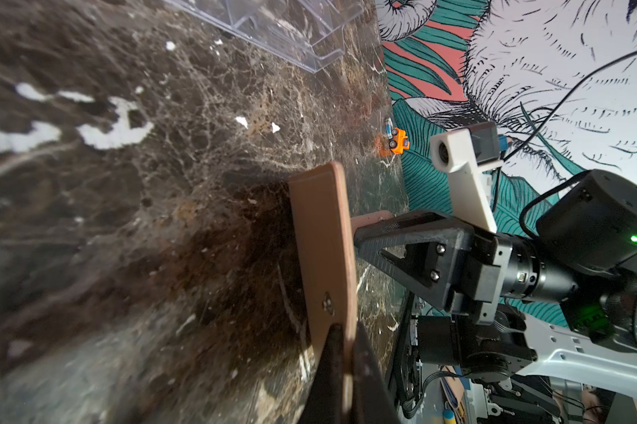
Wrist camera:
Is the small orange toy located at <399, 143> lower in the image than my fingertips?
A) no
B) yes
A)
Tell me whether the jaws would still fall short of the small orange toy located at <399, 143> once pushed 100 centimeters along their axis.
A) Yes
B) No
B)
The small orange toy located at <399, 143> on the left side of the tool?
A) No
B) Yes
A)
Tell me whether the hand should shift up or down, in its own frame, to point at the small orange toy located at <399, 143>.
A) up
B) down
B)
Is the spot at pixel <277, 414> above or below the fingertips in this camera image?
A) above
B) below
B)
